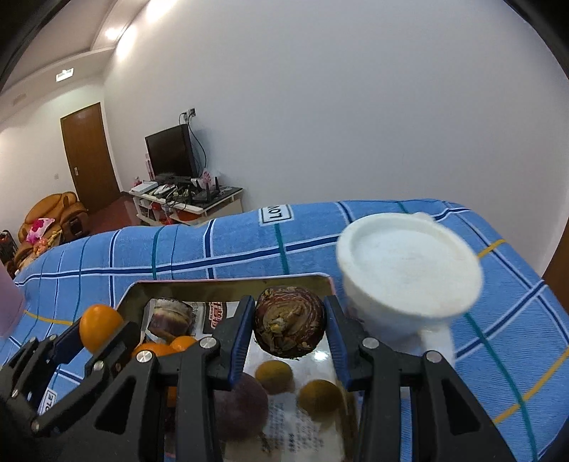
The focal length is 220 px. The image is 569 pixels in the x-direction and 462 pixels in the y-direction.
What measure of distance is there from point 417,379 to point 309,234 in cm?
18.5

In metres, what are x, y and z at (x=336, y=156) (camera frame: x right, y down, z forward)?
(0.249, -0.443, 1.015)

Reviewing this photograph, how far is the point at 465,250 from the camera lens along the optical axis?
11.7 cm

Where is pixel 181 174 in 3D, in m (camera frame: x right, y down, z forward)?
(-0.870, -0.583, 1.593)

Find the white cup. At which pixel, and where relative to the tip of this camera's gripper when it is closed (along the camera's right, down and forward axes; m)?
(409, 270), offset (0.073, -0.021, -0.012)

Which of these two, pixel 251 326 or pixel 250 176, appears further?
pixel 250 176

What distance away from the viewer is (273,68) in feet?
2.928

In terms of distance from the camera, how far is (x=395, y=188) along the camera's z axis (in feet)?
3.049

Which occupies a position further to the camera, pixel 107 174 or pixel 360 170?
pixel 107 174

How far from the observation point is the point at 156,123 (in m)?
1.676

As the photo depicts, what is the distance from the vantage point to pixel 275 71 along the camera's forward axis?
0.901m

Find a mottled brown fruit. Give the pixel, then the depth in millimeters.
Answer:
(290, 322), 97 millimeters

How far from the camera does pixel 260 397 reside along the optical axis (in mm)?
111

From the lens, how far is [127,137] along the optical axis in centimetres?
219.9

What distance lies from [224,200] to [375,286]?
4.618 feet

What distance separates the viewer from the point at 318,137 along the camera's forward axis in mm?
1007

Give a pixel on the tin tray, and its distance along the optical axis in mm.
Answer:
(228, 283), 191 mm

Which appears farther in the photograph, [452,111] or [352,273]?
[452,111]

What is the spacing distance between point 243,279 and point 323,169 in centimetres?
103.0

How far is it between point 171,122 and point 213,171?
0.722m
